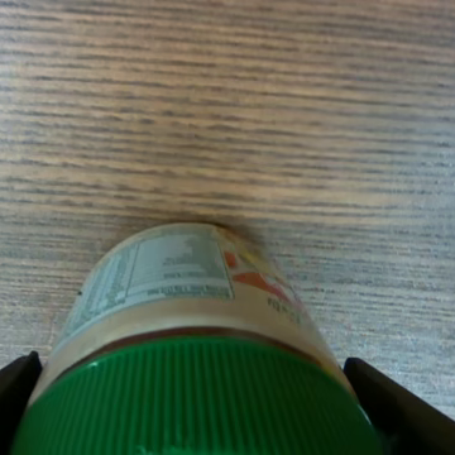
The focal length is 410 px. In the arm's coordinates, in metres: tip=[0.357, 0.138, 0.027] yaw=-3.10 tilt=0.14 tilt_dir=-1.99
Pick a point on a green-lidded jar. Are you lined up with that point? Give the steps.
Green-lidded jar: at (192, 370)
Spot straight below the gripper: (183, 301)
Error right in the picture ≈ 0.000 m
Error up in the picture ≈ 0.022 m (measured in the arm's xy plane; from this camera angle, the point appears below the landing spot)
Picture right, in the arm's axes = (cos(yaw), sin(yaw)) = (cos(-3.10), sin(-3.10)) = (-0.999, -0.042)
Picture up, in the arm's axes = (-sin(yaw), cos(yaw)) = (0.042, -0.999)
Move = error right * picture right + error up * picture up = 0.000 * (-0.999, -0.042) + 0.022 * (0.042, -0.999) = (0.001, -0.022) m
Goal = tip + move = (0.357, 0.138) + (0.001, -0.022) = (0.358, 0.116) m
Length of the move = sqrt(0.001^2 + (-0.022)^2) = 0.022 m
Lined up (within 0.02 m)? 0.022 >= 0.02, so no
